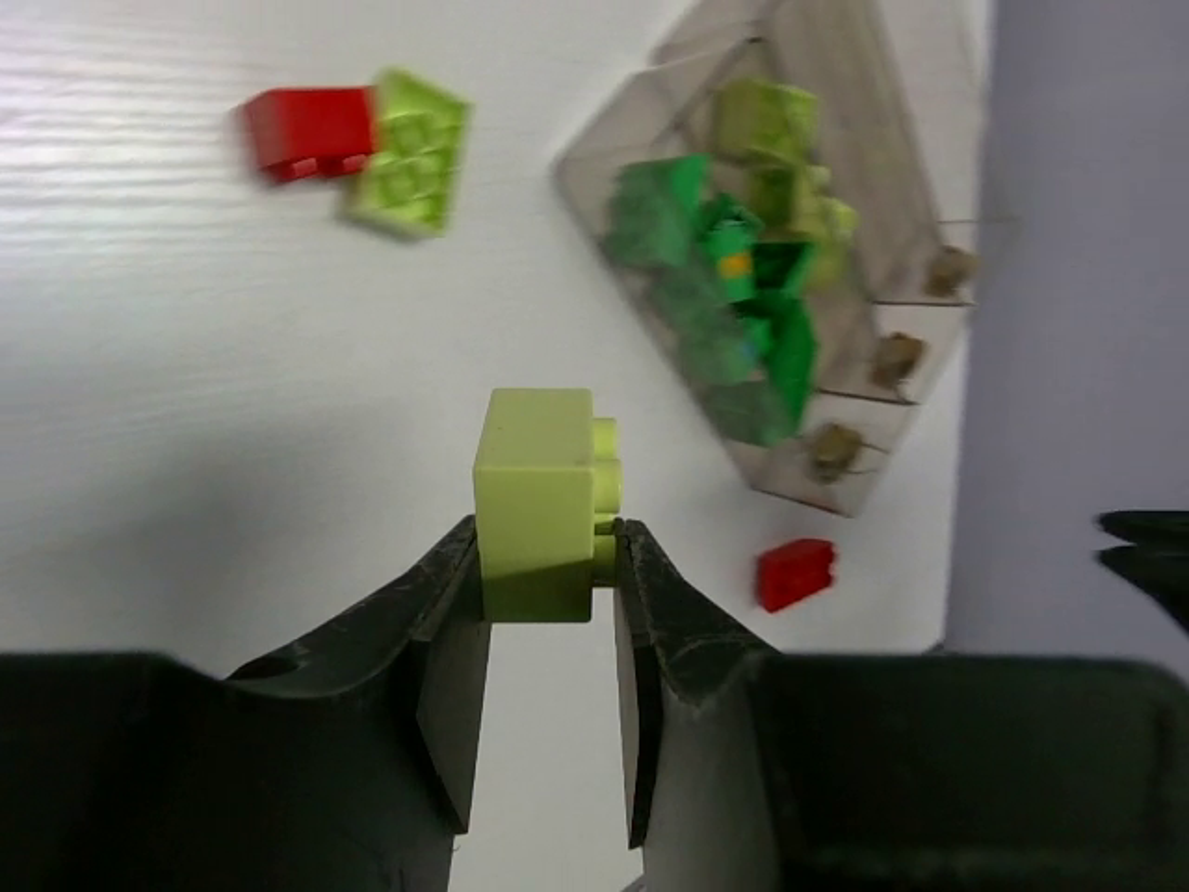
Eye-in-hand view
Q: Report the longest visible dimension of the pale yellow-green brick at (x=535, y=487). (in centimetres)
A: 4.3 cm
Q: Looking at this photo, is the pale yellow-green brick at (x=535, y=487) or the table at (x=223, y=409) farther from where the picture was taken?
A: the table
